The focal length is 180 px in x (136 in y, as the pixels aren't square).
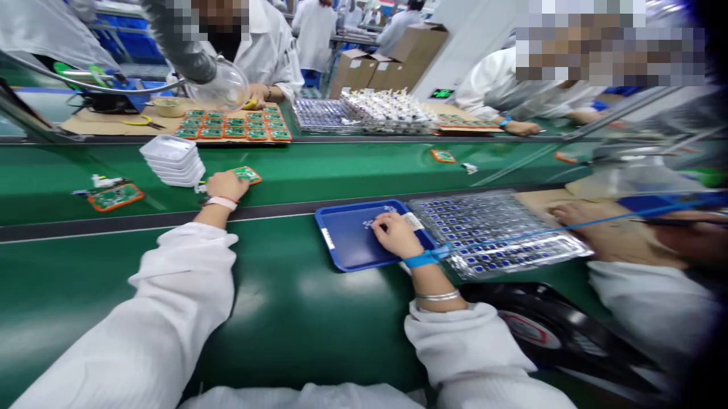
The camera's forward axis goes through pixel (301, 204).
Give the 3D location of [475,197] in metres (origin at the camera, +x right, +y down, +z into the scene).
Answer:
(0.459, -0.023, 0.467)

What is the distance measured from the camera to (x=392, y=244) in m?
0.32

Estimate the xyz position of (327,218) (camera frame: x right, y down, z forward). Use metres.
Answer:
(0.054, 0.039, 0.370)

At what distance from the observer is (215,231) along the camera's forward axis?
28.4cm

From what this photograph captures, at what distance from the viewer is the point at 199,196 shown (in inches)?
16.17

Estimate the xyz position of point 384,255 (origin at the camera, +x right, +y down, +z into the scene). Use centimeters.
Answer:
(16.0, 13.3, 34.2)

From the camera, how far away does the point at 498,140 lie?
84.4 cm

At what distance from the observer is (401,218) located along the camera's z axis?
34.8 centimetres

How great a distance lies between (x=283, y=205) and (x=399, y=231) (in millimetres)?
238

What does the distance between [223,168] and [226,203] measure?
533 mm

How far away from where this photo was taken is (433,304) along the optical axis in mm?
266

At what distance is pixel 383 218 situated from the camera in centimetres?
37.2

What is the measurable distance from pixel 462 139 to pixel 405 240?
88.3cm

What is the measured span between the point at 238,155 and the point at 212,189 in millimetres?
464

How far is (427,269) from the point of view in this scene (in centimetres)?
27.8

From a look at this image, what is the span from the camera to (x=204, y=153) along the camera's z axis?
0.71 m
